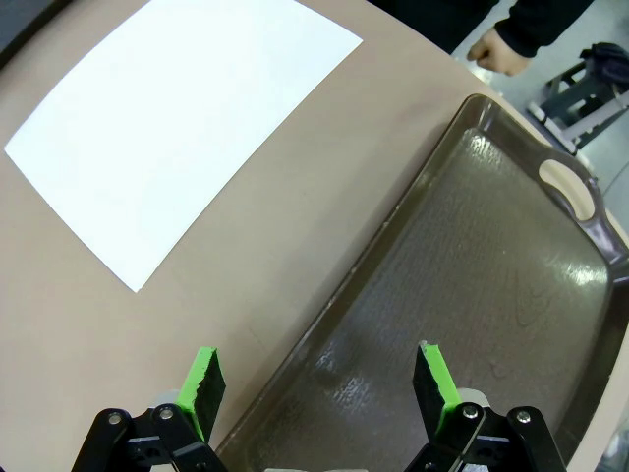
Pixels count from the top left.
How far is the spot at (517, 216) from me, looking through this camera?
roughly 29.4 cm
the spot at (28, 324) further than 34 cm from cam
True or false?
false
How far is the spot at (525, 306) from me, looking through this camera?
roughly 28.0 cm
